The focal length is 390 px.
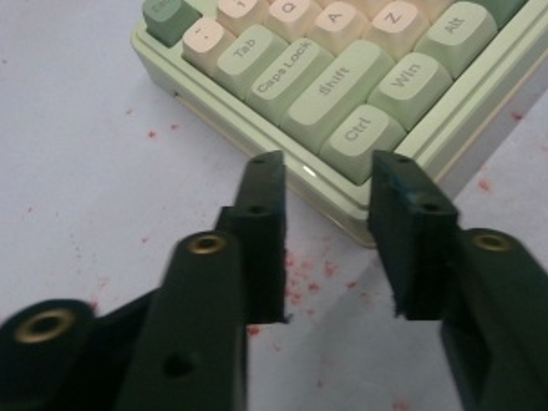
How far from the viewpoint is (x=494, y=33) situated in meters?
0.163

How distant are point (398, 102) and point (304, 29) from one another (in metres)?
0.069

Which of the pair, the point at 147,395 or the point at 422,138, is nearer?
the point at 147,395

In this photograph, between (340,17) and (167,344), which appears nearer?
(167,344)

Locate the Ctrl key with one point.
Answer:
(360, 136)

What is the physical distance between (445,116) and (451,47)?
3.1 cm

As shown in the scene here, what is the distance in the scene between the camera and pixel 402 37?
0.171m

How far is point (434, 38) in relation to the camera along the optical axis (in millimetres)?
163

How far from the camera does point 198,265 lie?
0.075 m

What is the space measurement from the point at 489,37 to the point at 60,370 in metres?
0.188

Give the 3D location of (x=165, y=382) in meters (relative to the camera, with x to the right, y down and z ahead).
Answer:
(-0.014, 0.023, 0.051)

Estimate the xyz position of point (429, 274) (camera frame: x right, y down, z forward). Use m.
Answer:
(0.034, 0.015, 0.084)

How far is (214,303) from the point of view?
0.065 m

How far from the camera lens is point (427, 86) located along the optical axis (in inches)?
6.15

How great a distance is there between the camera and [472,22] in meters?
0.159

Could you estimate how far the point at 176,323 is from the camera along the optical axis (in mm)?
61

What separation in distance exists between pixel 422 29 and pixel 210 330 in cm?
16.9
